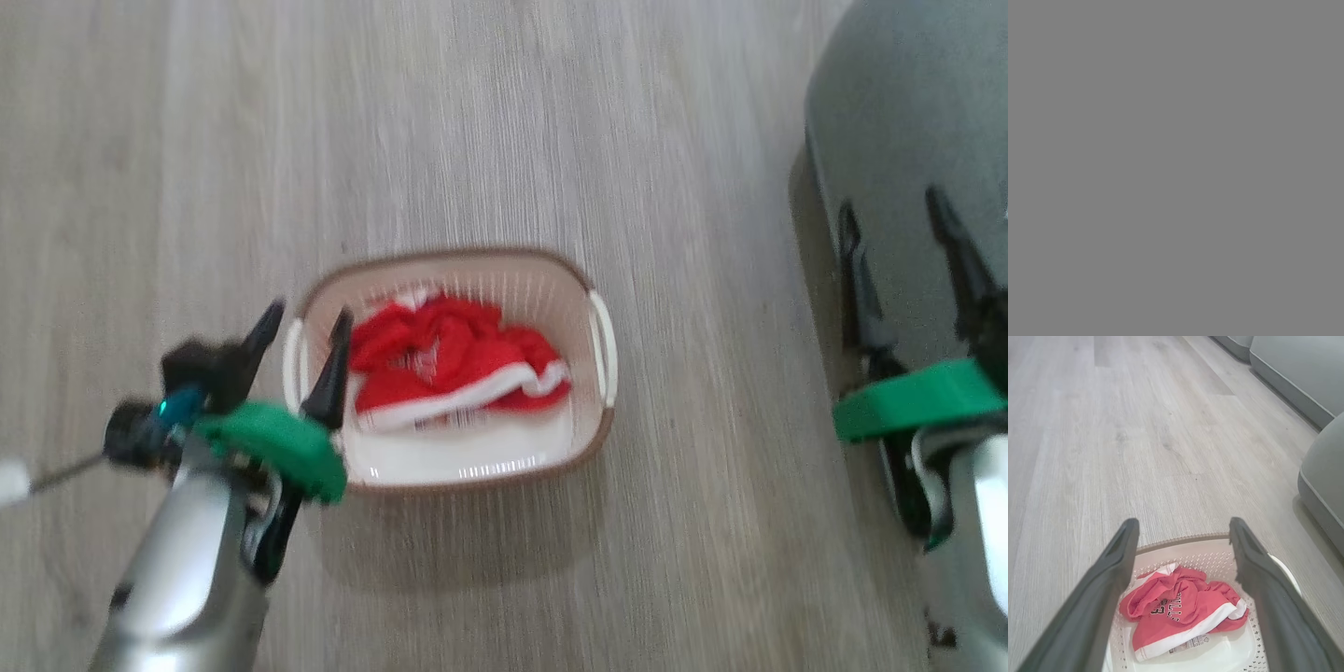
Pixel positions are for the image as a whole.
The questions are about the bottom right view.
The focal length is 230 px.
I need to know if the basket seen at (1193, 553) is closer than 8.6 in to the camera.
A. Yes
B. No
B.

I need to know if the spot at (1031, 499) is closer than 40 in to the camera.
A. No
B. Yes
B.

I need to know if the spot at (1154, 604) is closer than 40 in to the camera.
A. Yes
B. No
A.

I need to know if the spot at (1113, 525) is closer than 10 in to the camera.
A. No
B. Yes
A.

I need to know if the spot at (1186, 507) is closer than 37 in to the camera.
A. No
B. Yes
B.

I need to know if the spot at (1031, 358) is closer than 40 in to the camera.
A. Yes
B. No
B.

